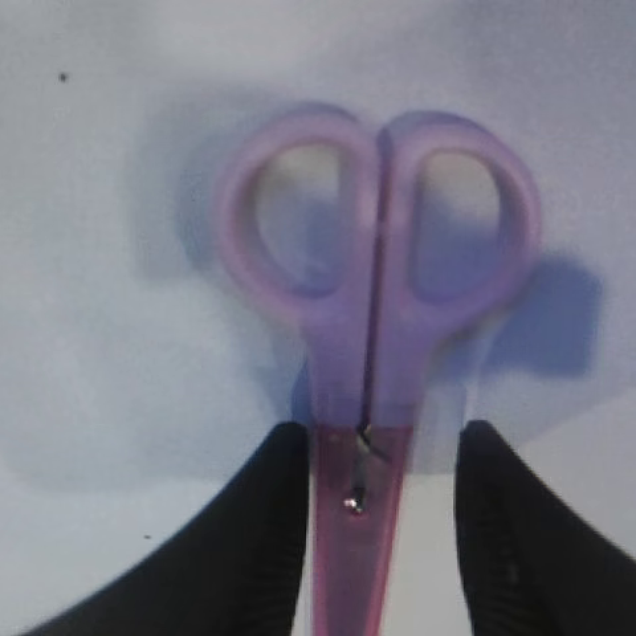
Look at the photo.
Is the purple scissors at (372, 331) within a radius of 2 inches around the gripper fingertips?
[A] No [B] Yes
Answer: [B]
